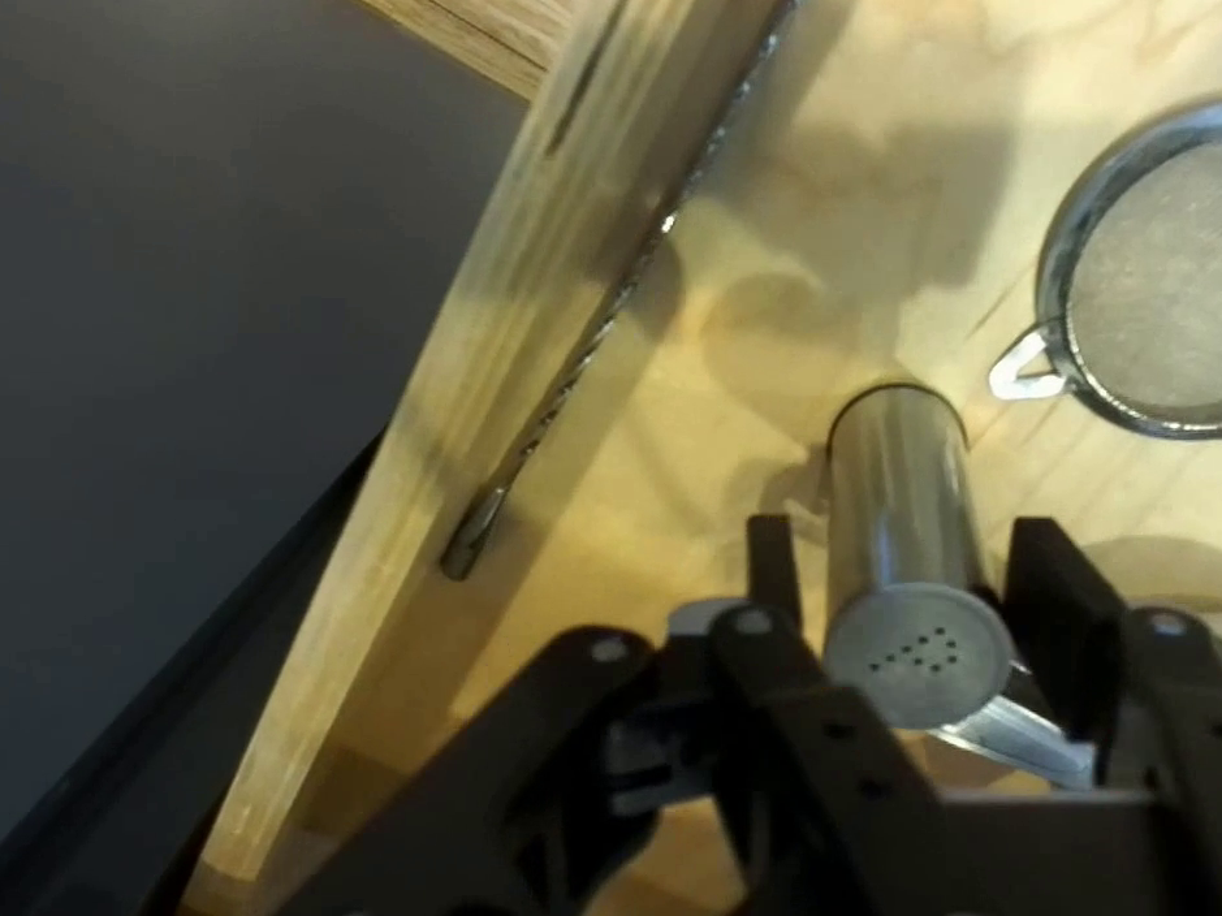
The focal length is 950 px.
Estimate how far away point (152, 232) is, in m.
0.343
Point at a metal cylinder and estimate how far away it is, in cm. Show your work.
Position in the image: (916, 629)
Opposite edges: (827, 575), (976, 541)
Size in the image = sqrt((976 - 827)^2 + (575 - 541)^2) = 153 px
Real size ≈ 2.7 cm
Depth = focal length * real size / size in the image = 950 * 2.7 / 153 = 16.8 cm
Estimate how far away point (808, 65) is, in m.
0.196
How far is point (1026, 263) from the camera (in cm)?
21.1
